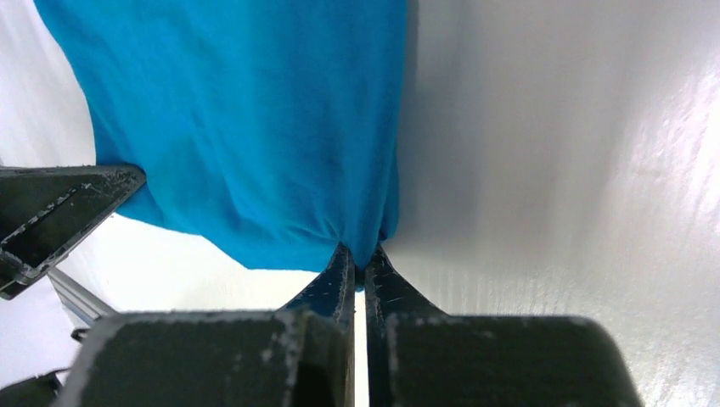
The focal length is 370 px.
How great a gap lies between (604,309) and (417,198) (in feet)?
0.21

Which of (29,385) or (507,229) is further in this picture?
(29,385)

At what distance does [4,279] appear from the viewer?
0.20 metres

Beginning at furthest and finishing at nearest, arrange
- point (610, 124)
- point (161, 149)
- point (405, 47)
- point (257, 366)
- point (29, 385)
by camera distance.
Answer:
point (29, 385) → point (161, 149) → point (405, 47) → point (610, 124) → point (257, 366)

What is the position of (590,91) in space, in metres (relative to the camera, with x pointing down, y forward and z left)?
(-0.028, 0.088, -0.055)

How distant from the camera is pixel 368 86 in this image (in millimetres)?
119

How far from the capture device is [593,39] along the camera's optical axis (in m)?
0.08

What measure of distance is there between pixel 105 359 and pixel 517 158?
0.10 meters

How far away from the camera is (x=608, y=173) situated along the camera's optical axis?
92 mm

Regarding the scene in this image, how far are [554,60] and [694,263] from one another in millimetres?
61

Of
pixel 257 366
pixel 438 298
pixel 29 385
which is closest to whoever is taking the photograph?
pixel 257 366

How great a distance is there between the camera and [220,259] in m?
0.23

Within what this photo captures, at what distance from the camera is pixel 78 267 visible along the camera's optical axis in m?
0.48

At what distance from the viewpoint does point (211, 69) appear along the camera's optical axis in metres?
0.16

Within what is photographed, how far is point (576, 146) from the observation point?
9.4 centimetres

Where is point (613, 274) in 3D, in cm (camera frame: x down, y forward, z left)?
(1.9, 10.1, -7.0)

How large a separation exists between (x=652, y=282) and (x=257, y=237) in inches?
6.04

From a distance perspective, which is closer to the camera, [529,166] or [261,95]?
[529,166]

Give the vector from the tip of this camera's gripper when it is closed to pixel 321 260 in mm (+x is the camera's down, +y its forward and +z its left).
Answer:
(8, 15, 18)

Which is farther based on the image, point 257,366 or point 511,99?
point 511,99

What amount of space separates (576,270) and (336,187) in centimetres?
8.4

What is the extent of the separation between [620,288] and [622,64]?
6.0 cm

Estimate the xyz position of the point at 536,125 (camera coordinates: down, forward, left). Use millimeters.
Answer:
(-22, 98, -47)

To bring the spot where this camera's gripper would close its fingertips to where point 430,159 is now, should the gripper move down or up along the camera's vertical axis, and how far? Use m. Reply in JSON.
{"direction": "up", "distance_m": 0.032}

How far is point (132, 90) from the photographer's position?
8.01 inches

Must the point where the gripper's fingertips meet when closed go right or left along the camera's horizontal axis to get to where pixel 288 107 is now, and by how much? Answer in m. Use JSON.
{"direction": "left", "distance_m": 0.028}

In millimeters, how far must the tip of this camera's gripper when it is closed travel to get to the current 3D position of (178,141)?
124
